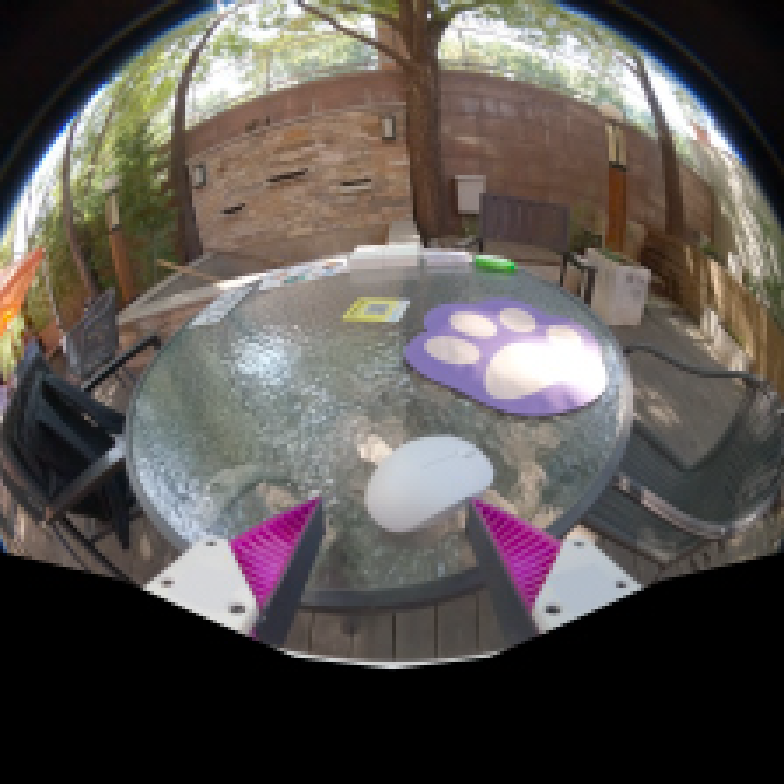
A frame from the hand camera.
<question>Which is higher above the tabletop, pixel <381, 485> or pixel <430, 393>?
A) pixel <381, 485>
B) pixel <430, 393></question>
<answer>A</answer>
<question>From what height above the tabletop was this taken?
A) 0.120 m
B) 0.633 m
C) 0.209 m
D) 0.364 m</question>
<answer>C</answer>
